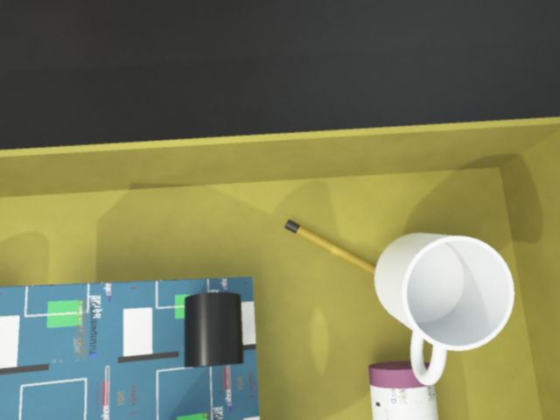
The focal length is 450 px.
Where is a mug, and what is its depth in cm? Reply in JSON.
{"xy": [444, 294], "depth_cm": 39.8}
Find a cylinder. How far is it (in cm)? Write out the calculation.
Position in the image: (213, 330)
Endpoints: (213, 292), (213, 365)
Apparent size = 365 - 292 = 73 px
True size ~ 5.1 cm
Distance from the camera = focal length * true size / apparent size = 450 * 5.1 / 73 = 31.4 cm
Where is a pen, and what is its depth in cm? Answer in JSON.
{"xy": [331, 247], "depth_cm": 43.8}
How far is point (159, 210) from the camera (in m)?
0.456
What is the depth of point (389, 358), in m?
0.426
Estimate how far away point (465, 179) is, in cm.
46.2
